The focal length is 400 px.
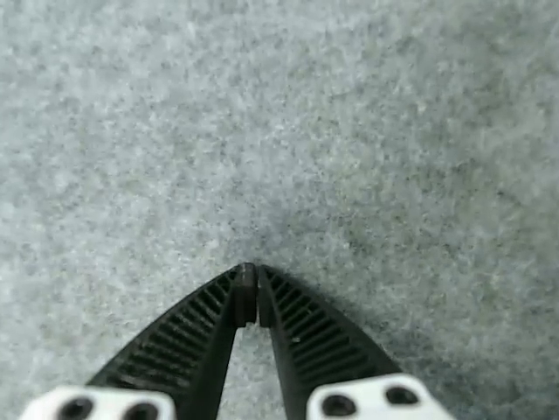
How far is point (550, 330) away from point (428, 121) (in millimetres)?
76

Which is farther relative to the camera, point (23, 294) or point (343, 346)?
point (23, 294)

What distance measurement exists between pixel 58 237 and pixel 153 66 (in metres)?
0.069

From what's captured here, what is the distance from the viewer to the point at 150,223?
13.8 centimetres

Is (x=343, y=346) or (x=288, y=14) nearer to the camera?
(x=343, y=346)

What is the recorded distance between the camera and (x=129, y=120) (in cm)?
13.4

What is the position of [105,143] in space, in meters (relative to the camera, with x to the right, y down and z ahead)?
(-0.056, -0.022, 0.136)

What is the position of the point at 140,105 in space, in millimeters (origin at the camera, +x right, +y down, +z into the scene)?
(-44, -34, 133)

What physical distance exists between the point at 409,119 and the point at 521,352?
0.268 ft

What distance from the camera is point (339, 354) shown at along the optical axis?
89mm

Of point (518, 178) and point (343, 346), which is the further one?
point (518, 178)

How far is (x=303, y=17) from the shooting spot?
124 mm

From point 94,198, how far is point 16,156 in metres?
0.032

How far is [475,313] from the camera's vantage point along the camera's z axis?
127 mm

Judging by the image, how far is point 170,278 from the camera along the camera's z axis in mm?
139

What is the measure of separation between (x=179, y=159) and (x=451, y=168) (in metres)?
0.087

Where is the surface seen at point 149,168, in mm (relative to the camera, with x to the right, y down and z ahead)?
(-41, -13, 136)

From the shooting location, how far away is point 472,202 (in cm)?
12.4

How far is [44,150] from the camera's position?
139mm

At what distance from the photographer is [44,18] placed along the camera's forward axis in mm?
133

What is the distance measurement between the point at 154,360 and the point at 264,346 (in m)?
0.059
